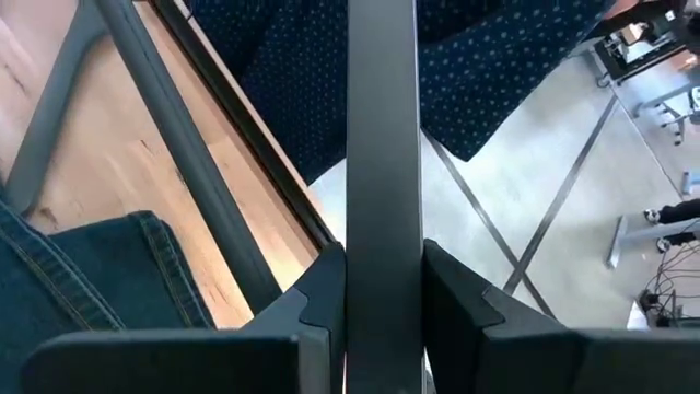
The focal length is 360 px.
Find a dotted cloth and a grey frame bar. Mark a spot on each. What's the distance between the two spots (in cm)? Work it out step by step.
Dotted cloth: pixel (494, 44), depth ≈ 35.8 cm
Grey frame bar: pixel (385, 231), depth ≈ 9.2 cm
Difference across the image ≈ 21.5 cm
Depth difference = 35.8 - 9.2 = 26.6 cm
Straight-line distance = sqrt(difference across the image^2 + depth difference^2) = sqrt(21.5^2 + 26.6^2) = 34.2 cm
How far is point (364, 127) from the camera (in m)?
0.097
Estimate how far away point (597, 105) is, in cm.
376.8
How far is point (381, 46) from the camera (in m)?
0.100
